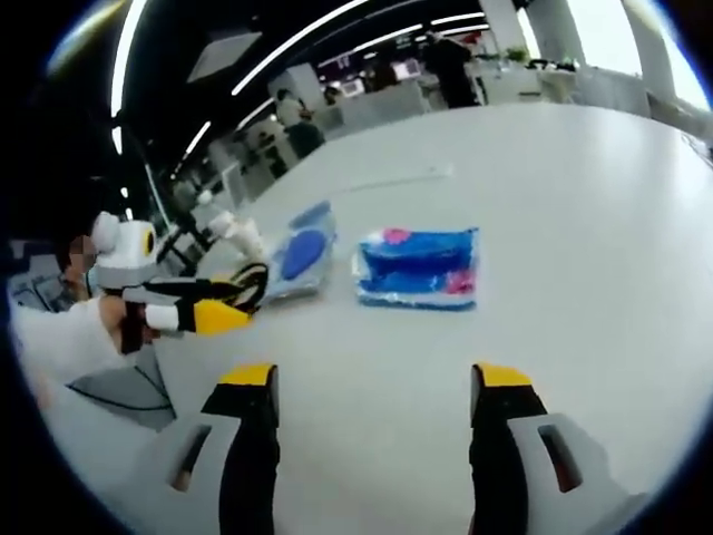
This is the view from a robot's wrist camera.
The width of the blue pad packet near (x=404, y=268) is 13.3 centimetres.
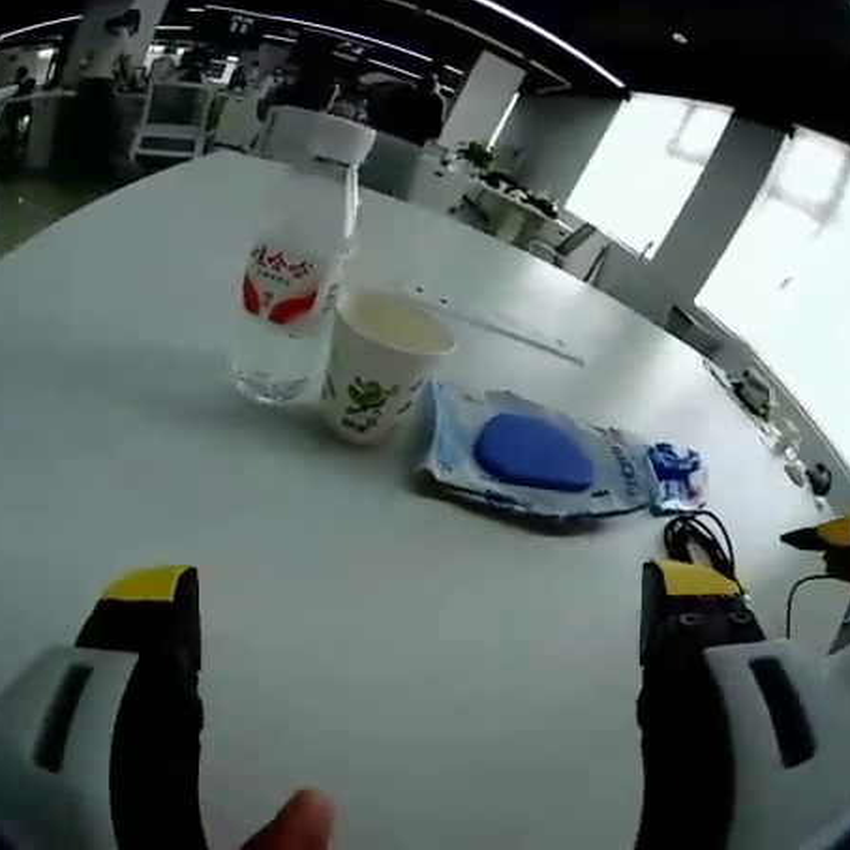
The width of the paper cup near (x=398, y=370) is 6.1 centimetres.
